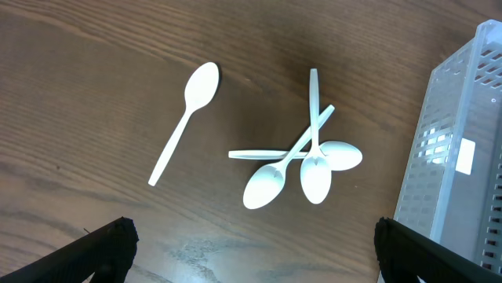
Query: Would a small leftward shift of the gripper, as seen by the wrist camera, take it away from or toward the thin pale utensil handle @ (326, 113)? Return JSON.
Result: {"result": "away from"}
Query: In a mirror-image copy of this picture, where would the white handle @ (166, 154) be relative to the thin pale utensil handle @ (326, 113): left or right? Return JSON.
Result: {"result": "right"}
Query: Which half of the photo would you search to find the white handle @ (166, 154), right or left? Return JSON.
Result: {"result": "left"}
